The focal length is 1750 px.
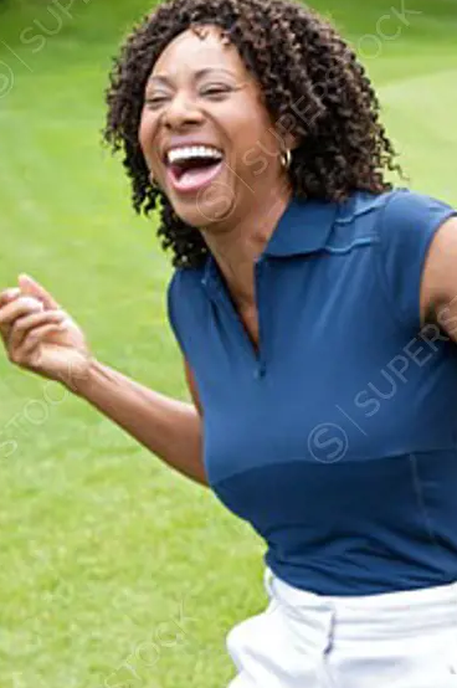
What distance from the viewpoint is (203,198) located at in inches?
114

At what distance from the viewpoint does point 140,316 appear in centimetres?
1050

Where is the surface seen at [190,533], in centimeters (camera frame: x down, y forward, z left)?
(77, 709, 15)

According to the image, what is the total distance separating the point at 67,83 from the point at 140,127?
65.0 ft

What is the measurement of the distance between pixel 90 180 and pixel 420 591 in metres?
12.5

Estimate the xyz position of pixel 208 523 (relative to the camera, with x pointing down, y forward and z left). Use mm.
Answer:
(743, 7219, 85)

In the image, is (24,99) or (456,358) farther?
(24,99)

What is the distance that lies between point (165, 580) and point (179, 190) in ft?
12.7

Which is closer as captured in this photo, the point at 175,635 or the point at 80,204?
the point at 175,635

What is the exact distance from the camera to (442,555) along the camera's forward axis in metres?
2.72

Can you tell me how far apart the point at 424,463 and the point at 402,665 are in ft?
1.03

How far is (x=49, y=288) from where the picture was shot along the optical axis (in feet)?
36.7

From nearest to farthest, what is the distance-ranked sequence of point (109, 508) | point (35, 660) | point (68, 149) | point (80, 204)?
point (35, 660) → point (109, 508) → point (80, 204) → point (68, 149)

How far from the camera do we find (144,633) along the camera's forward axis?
6121 mm

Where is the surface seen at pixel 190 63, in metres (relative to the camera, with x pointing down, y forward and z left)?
(-0.47, 2.96, 0.06)

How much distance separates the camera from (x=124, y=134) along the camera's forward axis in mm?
3259

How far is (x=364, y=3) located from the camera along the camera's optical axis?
125 ft

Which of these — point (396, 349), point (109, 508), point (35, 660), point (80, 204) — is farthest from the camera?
point (80, 204)

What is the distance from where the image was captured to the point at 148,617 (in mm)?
6243

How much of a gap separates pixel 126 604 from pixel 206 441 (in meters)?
3.56

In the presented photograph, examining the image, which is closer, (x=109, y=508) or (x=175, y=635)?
(x=175, y=635)

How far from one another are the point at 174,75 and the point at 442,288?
0.65 metres

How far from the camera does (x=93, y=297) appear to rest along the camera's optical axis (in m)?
11.0
